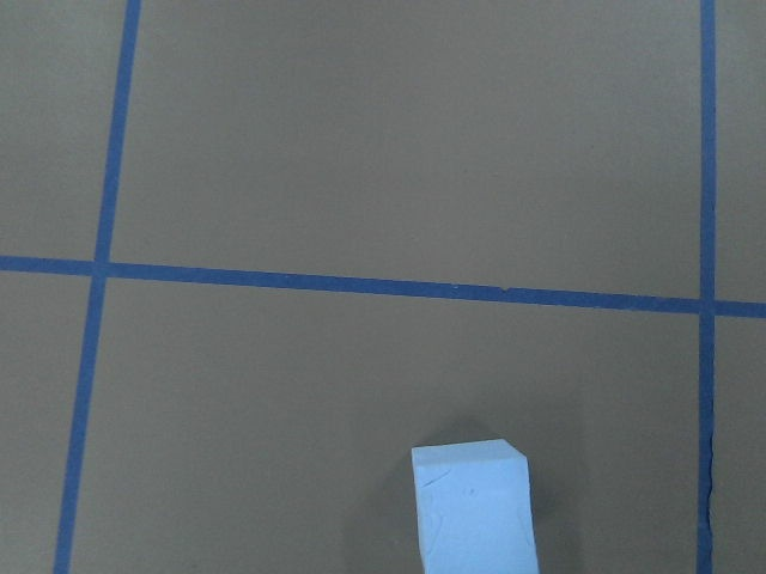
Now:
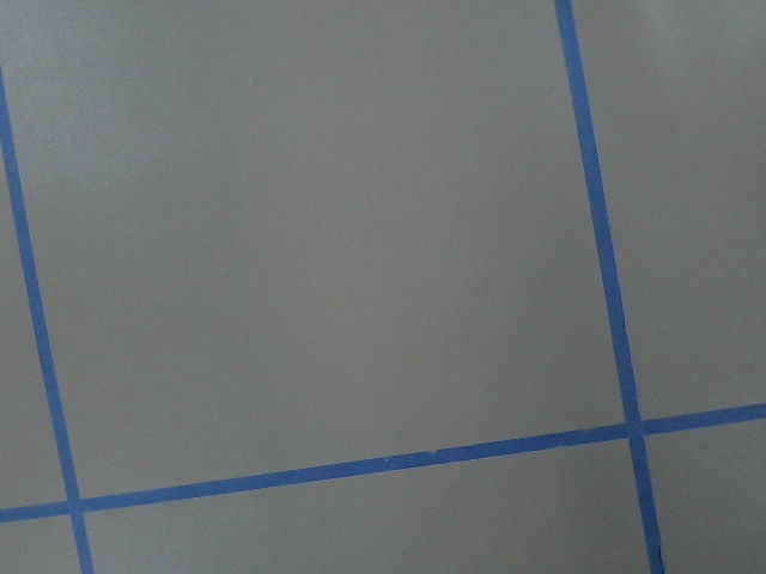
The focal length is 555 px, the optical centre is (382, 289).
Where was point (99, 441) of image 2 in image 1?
[149, 203]
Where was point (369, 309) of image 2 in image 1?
[471, 132]
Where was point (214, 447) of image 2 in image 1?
[274, 236]
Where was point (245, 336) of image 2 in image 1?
[339, 131]
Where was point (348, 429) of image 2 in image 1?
[421, 247]
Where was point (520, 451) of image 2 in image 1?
[591, 305]
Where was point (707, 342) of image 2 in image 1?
out of view
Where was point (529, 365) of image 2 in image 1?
[617, 222]
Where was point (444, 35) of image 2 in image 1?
out of view
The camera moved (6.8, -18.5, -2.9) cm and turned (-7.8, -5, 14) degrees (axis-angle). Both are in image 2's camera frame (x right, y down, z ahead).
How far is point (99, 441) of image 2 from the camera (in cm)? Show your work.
Match in image 1: (149, 203)
Lens distortion: small
With the camera's turn undone = (149, 203) rotated by (7.8, 5, -14) degrees = (176, 182)
Disparity in y = 182 - 441 = -259 px
Pixels from centre = 182 - 289 = -107 px
Depth = (focal length * move down - pixels from centre * move ahead) / disparity = (555 * (-18.5) - (-107) * (-2.9)) / (-259) = (-10267.5 - 310.3) / (-259) = -10577.8 / (-259) = 40.8 cm
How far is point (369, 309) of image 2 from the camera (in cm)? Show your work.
Match in image 1: (471, 132)
Lens distortion: small
With the camera's turn undone = (471, 132) rotated by (7.8, 5, -14) degrees = (474, 19)
Disparity in y = 19 - 309 = -290 px
Pixels from centre = 19 - 289 = -270 px
Depth = (focal length * move down - pixels from centre * move ahead) / disparity = (555 * (-18.5) - (-270) * (-2.9)) / (-290) = (-10267.5 - 783) / (-290) = -11050.5 / (-290) = 38.1 cm
